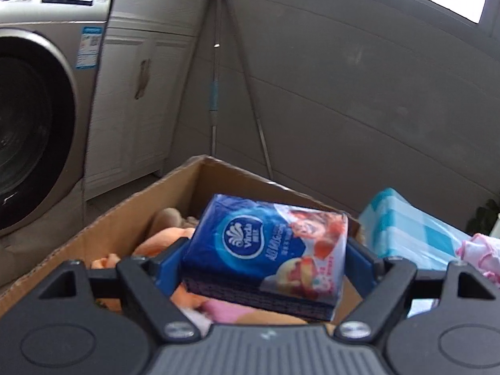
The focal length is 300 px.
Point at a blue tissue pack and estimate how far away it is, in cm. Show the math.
Pixel: (265, 252)
Endpoints: (190, 240), (344, 271)
Span in pixels = sqrt((344 - 190)^2 + (271 - 240)^2) = 157 px
Real span ≈ 6.7 cm
Depth = focal length * real span / span in pixels = 300 * 6.7 / 157 = 12.8 cm
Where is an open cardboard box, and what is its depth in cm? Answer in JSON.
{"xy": [125, 216], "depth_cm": 23.0}
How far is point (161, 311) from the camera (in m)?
0.066
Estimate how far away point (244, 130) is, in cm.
109.8
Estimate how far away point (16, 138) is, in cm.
53.8
